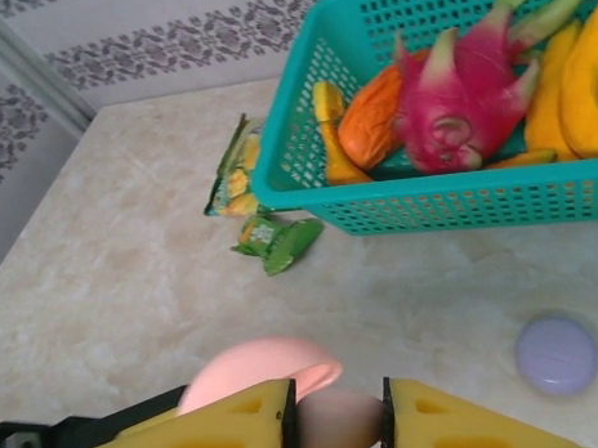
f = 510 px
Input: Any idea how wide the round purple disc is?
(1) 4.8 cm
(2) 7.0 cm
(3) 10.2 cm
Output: 1
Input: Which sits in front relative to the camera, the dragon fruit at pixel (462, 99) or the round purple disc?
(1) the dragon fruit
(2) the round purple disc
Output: 2
